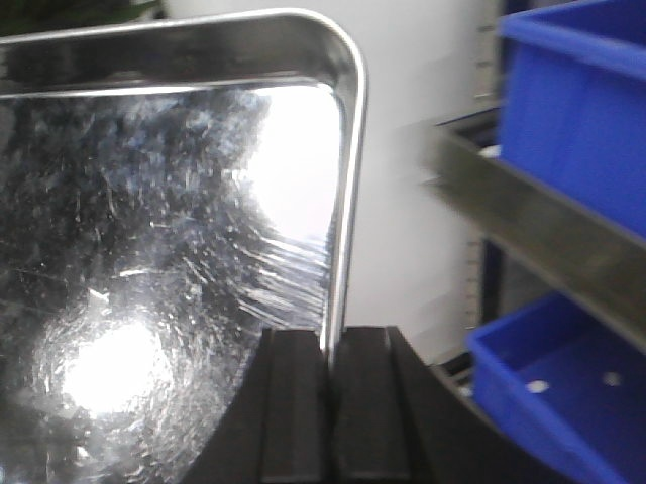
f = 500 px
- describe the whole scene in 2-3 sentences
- The dark gripper fingers are at the bottom of the frame, right by the rim of a shiny metal pan or tray with scratches and bright glare on it. Behind it is a plain whitish surface, and on the right there's out-of-focus shelving with blue bins. Only part of the metal container is in view.
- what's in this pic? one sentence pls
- A close-up from a gripper camera of a scratched, shiny metal container with a rounded rim, with dark gripper fingers at the bottom and blurry blue bins on the right.
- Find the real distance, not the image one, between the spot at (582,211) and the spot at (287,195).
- 39.5 centimeters.
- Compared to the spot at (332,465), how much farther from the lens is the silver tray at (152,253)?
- 10.8 centimeters.
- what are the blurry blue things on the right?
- Plastic bins, by the look of them
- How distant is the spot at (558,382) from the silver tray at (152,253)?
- 89.7 centimeters.
